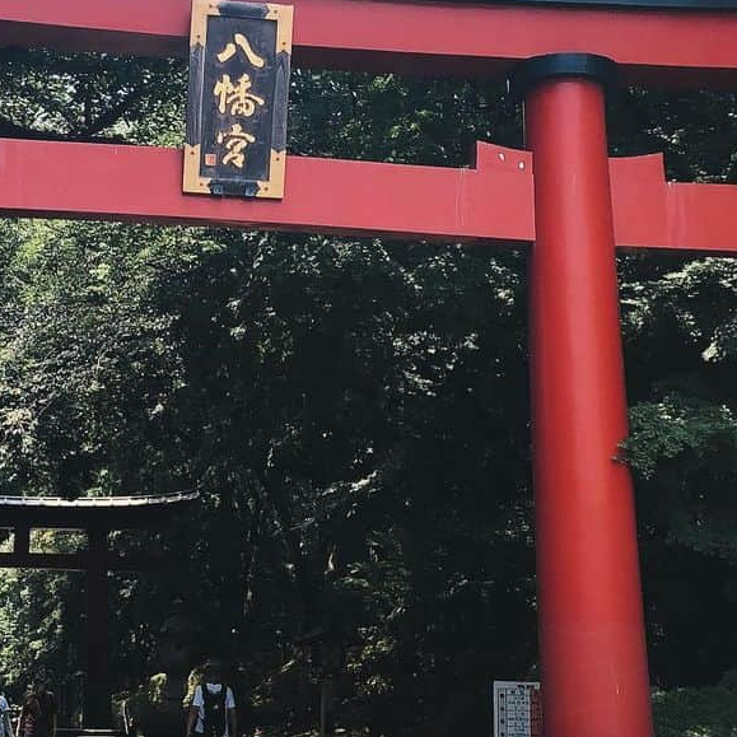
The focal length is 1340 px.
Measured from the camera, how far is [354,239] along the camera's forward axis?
13571mm

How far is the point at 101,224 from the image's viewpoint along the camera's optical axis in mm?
17420

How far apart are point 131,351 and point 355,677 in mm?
6944

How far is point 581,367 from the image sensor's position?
9.02 meters

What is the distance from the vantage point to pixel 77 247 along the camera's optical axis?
710 inches

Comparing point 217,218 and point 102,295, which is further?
point 102,295

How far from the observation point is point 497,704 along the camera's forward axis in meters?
12.3

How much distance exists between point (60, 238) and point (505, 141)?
25.6ft

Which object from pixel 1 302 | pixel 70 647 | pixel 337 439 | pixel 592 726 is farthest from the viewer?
pixel 70 647

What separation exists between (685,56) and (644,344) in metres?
2.95

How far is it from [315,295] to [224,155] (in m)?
5.05

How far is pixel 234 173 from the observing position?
29.2 feet

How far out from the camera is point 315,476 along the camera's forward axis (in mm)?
18410

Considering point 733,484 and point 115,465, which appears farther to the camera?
point 115,465

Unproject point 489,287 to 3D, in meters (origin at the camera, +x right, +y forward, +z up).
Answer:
(1.14, 12.90, 0.77)

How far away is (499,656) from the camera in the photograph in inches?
656

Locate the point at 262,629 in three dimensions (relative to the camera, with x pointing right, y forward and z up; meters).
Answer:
(-1.98, 24.99, -4.89)

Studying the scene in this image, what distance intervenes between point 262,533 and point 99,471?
5.28 m

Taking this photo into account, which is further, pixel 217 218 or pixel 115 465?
pixel 115 465

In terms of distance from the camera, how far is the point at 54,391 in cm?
1751

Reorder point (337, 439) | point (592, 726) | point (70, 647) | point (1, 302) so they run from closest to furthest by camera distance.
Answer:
point (592, 726)
point (337, 439)
point (1, 302)
point (70, 647)

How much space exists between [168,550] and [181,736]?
3450 mm

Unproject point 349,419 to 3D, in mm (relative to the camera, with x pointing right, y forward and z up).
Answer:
(-233, 16052, -610)
